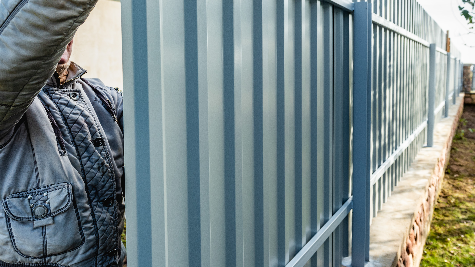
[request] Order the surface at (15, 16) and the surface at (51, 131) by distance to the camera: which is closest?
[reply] The surface at (15, 16).
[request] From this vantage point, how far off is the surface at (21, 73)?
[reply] 946 millimetres.
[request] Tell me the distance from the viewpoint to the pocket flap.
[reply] 1109 millimetres.
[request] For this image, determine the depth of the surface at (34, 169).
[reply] 1119 millimetres.
